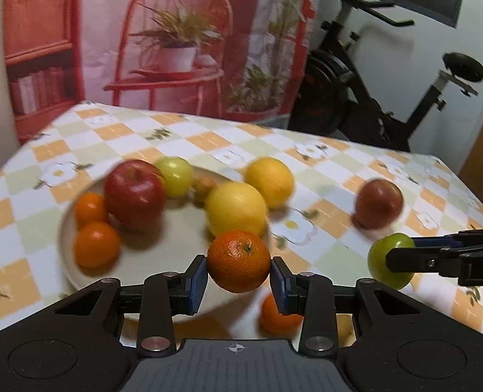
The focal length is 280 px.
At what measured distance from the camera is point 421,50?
108.2 centimetres

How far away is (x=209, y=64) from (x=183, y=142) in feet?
2.053

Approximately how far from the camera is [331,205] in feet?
1.148

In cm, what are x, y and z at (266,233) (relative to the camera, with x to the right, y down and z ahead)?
(2.3, 3.5, 25.2)

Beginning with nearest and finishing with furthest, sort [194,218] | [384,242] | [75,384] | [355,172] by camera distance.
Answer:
[75,384], [384,242], [194,218], [355,172]

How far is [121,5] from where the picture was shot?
22.49 inches

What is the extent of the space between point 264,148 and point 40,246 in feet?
1.139

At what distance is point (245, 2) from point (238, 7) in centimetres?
3.9

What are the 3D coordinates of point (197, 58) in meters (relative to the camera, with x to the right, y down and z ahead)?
(-0.149, -0.470, 0.860)

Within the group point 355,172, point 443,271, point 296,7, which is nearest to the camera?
point 443,271

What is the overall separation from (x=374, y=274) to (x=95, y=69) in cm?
79.0

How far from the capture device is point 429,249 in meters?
0.164

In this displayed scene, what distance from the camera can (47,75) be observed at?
0.537 metres

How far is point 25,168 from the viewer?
0.300 metres

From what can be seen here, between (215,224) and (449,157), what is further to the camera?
(449,157)

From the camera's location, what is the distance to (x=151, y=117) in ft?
1.563

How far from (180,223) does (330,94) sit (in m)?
1.270

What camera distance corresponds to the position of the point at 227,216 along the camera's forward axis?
0.230 metres

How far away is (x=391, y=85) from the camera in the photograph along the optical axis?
1285mm

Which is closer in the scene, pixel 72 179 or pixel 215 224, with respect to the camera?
pixel 215 224

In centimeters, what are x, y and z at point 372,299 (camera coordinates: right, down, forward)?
(4.3, 3.4, 7.9)

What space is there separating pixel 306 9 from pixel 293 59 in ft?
0.853

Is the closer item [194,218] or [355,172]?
[194,218]
